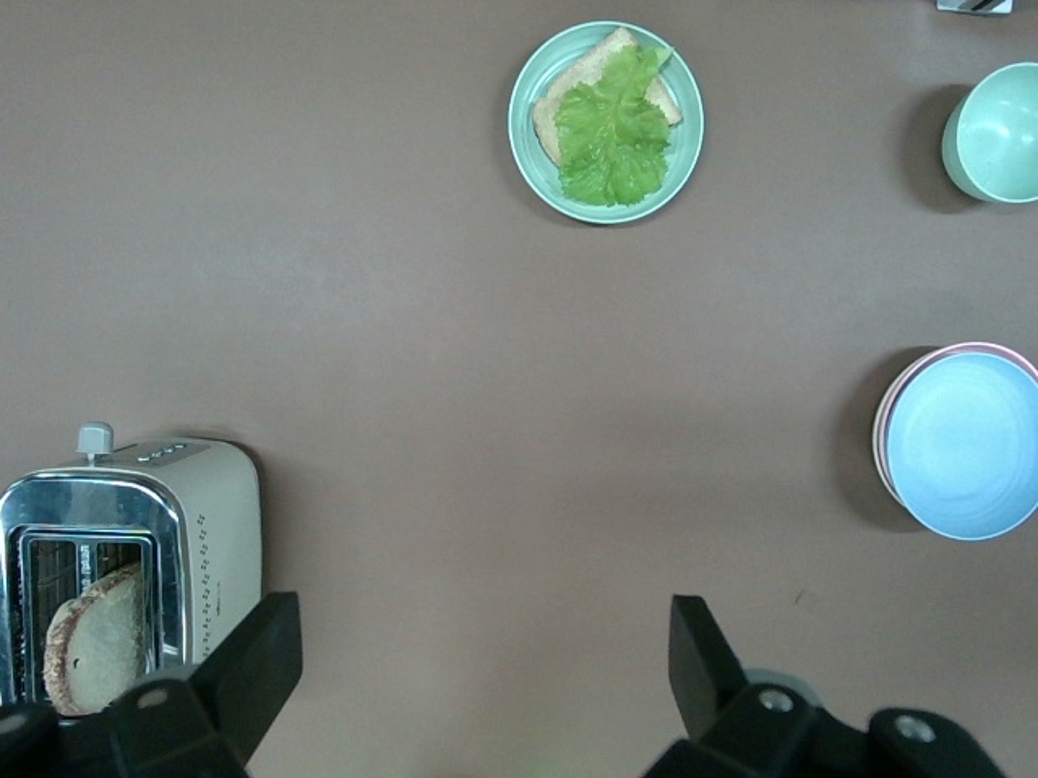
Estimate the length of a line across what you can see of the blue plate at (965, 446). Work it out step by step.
Real size ≈ 21.1 cm
Opposite edges: (954, 346), (954, 538)
Size in the image = 538 − 346 = 192 px
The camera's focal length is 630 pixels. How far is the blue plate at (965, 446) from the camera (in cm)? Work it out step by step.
Distance = focal length × real size ÷ size in the image = 630 × 21.1 ÷ 192 = 69.2 cm
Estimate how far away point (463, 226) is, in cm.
65.7
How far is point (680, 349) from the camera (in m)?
0.680
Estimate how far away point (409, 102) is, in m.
0.643
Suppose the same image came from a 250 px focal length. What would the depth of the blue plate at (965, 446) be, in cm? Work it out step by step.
Distance = focal length × real size ÷ size in the image = 250 × 21.1 ÷ 192 = 27.5 cm
